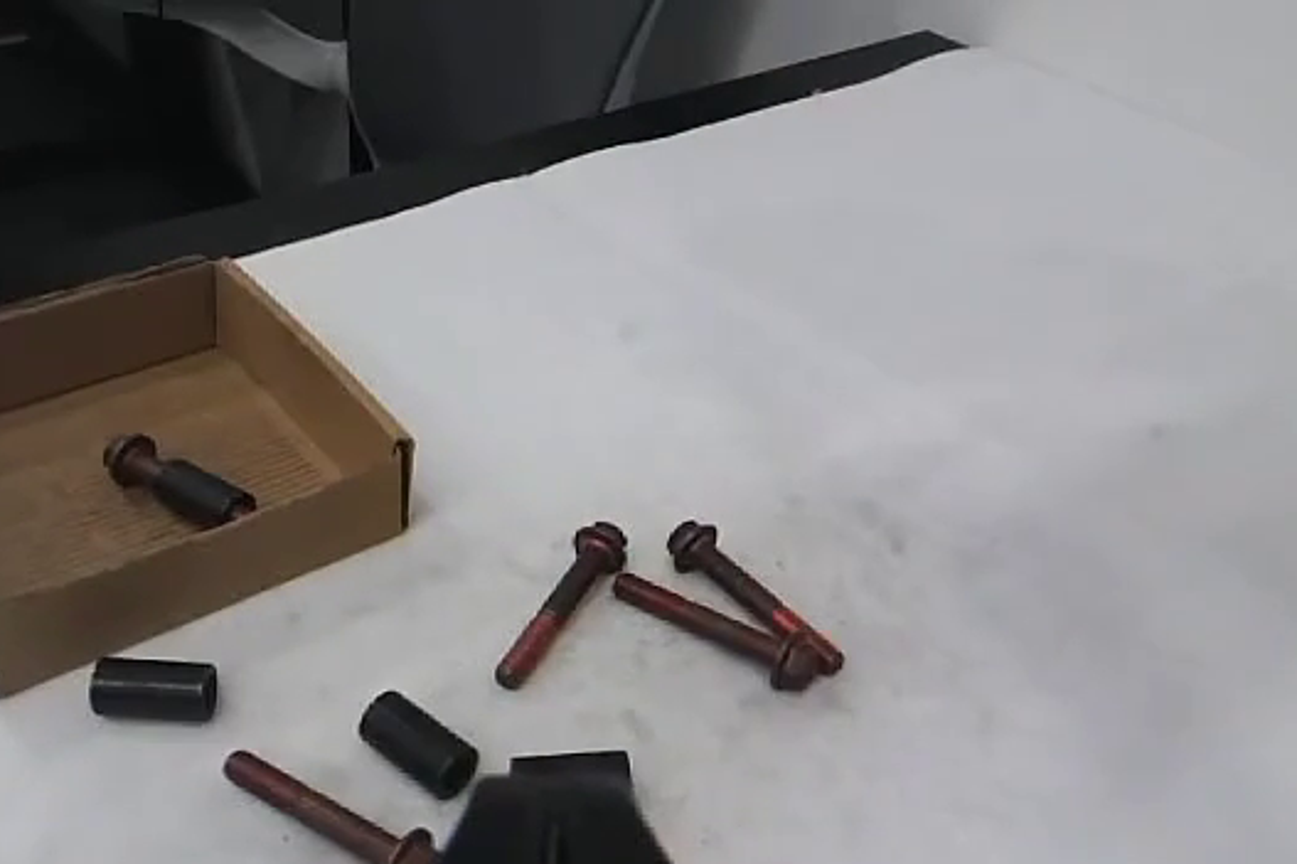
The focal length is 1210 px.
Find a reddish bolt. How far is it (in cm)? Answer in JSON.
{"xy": [692, 542], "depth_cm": 42.0}
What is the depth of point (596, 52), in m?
0.943
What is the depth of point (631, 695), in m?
0.382
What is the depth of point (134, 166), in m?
2.144
